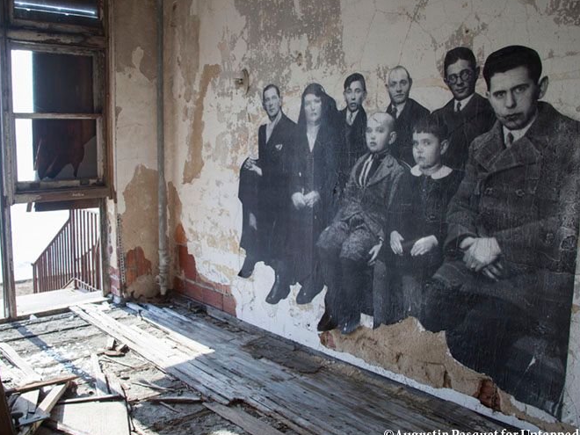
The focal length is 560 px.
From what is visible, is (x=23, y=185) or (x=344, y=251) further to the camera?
(x=23, y=185)

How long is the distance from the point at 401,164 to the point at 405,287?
779mm

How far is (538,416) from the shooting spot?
9.84 ft

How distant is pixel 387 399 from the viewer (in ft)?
11.5

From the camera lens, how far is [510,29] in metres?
2.94

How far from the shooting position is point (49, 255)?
6.99 meters

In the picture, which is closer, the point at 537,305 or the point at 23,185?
the point at 537,305

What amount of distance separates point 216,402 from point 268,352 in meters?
0.83

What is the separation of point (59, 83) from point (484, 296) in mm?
4130

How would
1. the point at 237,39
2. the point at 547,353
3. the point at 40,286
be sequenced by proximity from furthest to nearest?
the point at 40,286 → the point at 237,39 → the point at 547,353

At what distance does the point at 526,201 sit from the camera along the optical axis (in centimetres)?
295

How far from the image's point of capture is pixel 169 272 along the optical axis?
572 centimetres

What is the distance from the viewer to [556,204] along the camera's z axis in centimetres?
284

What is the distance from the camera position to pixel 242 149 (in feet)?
15.4

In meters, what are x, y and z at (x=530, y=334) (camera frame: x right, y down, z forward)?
(1.27, 0.62, 2.98)

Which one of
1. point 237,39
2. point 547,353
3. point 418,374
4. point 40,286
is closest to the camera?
point 547,353

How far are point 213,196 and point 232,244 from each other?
1.67ft

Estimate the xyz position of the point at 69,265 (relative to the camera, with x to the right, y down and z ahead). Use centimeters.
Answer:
(-272, 60, 678)

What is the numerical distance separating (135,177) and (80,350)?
186cm

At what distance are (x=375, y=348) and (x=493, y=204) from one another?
1297mm

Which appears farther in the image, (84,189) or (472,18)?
(84,189)

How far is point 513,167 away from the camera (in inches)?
118

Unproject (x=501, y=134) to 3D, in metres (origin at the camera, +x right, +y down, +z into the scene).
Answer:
(1.13, -0.45, 3.01)
